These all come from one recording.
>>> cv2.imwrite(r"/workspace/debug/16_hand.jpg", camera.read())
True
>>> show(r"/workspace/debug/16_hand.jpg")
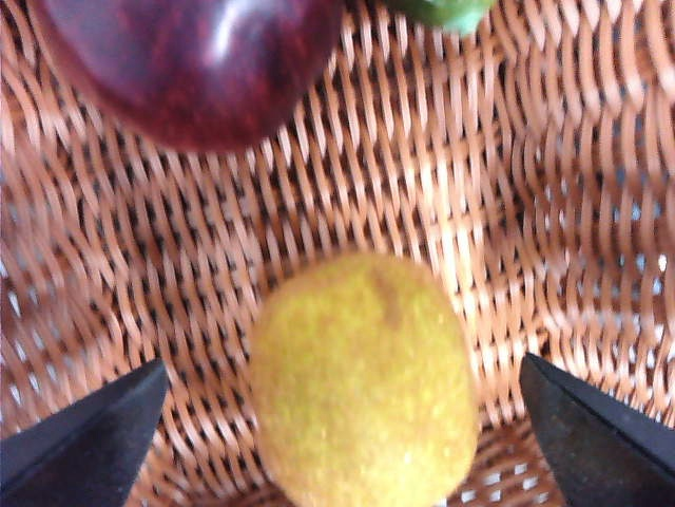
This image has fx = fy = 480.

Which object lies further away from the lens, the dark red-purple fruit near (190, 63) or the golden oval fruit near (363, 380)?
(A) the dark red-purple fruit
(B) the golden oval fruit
B
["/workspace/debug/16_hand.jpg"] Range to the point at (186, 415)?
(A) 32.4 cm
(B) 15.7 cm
B
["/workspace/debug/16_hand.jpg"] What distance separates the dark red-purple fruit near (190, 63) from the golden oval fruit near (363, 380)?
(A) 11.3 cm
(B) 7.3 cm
B
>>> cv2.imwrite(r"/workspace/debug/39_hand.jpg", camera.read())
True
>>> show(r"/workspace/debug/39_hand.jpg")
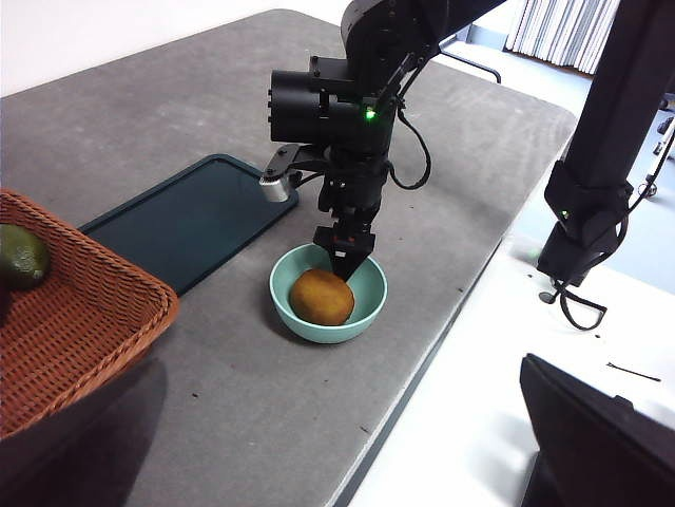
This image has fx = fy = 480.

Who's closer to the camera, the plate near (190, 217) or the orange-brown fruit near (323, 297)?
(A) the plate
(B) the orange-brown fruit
B
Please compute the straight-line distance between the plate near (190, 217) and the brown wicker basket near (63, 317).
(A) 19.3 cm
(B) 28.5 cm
A
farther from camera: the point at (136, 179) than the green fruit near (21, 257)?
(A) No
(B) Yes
B
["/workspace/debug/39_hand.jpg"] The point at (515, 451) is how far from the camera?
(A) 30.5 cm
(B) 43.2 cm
B
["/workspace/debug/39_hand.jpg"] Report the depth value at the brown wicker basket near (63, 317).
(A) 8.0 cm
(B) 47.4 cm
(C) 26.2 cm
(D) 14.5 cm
B
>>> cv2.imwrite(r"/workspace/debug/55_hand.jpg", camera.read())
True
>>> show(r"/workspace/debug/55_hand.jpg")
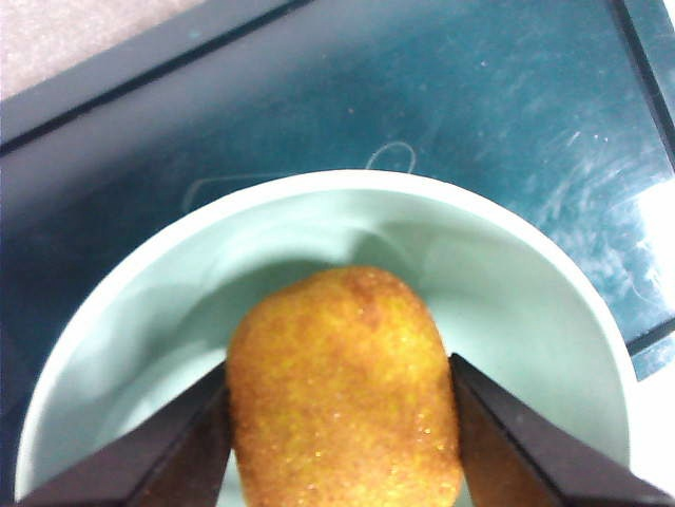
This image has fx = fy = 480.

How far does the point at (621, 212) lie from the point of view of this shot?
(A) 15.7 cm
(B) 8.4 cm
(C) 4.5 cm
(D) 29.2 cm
A
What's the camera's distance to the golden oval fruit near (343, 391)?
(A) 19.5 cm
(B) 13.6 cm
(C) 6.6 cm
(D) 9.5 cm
D
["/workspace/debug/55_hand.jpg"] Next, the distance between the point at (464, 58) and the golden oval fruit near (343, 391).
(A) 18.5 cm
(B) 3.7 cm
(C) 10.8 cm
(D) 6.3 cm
C
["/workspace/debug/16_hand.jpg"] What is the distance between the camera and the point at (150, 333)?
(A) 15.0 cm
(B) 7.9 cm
A
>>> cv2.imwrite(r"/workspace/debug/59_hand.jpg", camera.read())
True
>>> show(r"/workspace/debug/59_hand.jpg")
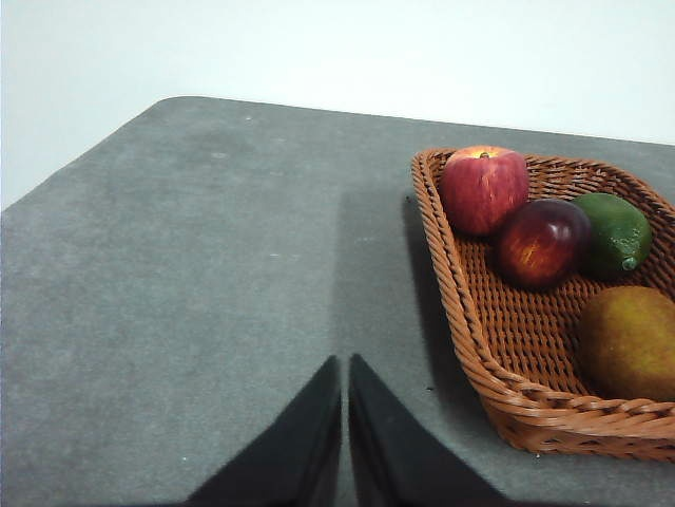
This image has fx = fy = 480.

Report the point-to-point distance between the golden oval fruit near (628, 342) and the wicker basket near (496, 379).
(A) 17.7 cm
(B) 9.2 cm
B
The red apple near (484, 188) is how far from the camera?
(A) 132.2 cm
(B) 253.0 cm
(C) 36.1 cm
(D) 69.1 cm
C
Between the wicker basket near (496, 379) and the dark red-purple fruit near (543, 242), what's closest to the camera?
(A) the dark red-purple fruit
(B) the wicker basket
B
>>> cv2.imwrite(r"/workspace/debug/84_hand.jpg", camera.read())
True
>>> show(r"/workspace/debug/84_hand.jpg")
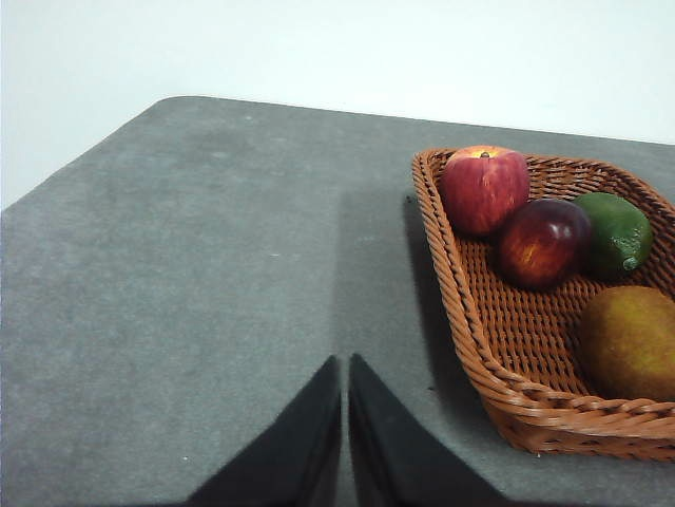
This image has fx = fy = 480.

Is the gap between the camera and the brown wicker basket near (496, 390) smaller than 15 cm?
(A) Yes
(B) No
B
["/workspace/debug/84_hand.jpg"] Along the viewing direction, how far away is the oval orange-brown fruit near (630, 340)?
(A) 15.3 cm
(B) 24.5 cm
B
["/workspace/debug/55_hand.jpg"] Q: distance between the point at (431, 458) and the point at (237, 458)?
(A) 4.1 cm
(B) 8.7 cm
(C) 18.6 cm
A
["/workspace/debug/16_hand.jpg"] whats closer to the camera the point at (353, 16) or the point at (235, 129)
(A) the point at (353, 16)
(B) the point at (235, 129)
B
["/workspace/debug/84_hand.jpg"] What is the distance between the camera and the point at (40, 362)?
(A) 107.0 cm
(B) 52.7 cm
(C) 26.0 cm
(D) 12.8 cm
C
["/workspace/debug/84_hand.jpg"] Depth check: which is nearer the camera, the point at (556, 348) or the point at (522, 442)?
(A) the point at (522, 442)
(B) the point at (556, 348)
A
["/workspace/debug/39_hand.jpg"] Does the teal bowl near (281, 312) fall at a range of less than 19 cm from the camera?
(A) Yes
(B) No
B
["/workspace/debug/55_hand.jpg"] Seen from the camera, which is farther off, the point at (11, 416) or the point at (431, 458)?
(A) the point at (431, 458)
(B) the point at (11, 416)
B
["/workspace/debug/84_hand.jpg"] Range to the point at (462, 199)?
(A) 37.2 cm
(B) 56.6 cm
A
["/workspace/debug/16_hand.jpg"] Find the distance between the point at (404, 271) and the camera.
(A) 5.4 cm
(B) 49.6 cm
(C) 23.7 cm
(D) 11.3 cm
D
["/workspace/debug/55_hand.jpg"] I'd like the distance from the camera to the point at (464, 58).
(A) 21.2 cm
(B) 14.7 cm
B
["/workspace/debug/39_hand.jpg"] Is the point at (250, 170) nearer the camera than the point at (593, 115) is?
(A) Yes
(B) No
B
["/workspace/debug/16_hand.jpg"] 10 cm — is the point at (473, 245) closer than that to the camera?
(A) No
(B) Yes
A
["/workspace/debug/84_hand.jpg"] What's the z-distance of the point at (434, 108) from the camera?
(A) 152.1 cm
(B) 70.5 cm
B
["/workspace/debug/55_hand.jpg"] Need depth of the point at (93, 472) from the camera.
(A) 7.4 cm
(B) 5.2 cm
A
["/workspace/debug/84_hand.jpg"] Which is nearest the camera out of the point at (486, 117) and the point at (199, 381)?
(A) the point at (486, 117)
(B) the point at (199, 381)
B
